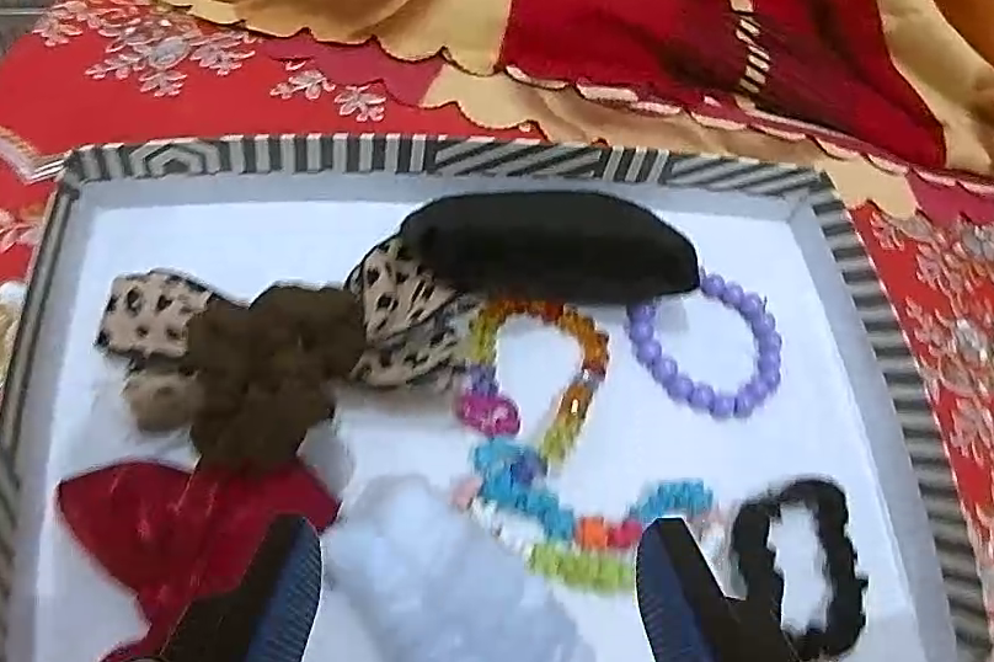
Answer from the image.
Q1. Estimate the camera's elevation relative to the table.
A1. 9.5 in

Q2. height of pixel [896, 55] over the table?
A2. 1.7 in

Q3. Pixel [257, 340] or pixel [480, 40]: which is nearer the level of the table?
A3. pixel [480, 40]

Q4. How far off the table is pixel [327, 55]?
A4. 0.0 in

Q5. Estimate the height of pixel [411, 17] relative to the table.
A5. 0.7 in

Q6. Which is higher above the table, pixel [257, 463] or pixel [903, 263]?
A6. pixel [257, 463]

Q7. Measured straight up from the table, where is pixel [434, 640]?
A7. 1.5 in

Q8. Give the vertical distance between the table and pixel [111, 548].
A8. 1.1 in

